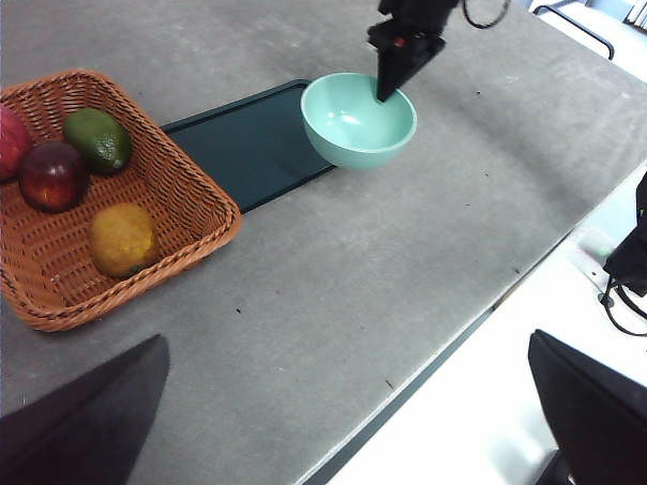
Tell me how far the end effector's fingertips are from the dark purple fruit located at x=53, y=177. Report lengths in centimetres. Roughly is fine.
43
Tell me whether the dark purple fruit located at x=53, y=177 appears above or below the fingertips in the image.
above
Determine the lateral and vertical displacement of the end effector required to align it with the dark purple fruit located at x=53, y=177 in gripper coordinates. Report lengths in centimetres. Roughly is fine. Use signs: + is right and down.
[-28, 4]
